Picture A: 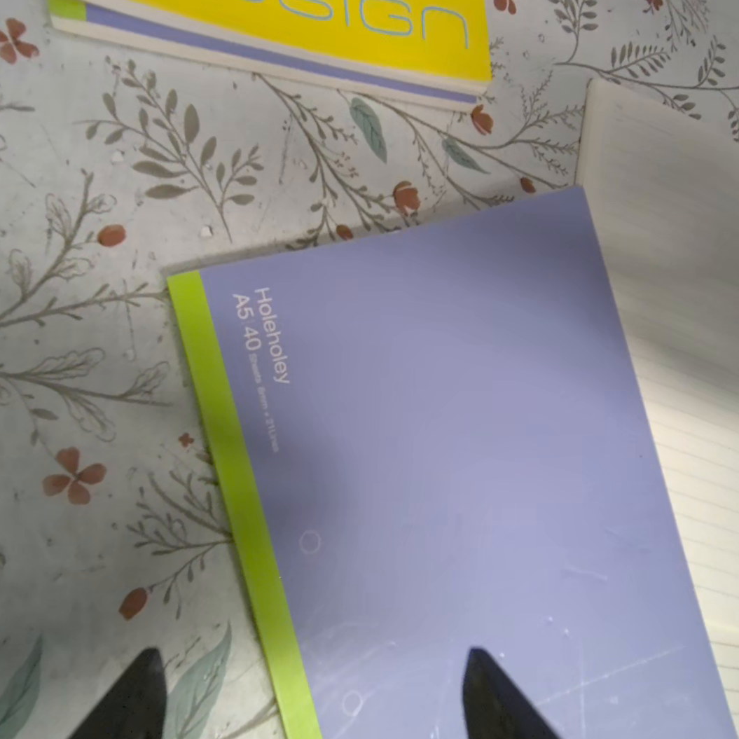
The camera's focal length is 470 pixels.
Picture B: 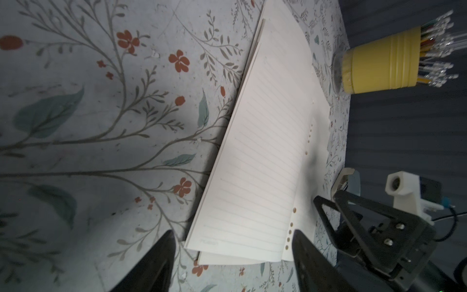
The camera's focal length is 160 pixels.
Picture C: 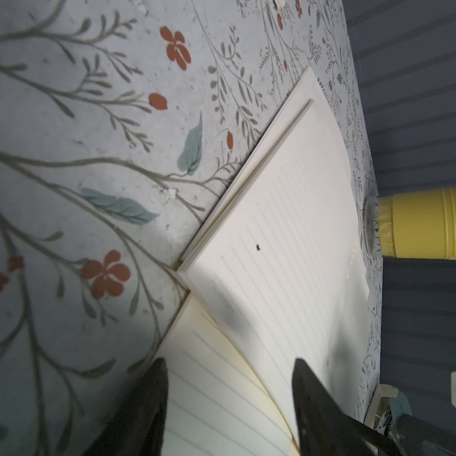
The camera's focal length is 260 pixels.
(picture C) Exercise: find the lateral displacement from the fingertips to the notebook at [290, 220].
right: 4.2cm
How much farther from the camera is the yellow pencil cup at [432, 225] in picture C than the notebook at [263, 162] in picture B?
20.8cm
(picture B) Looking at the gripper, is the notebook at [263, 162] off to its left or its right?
right
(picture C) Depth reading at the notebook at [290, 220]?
about 17.4cm
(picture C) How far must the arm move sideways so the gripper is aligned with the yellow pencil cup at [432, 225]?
right: 31.9cm
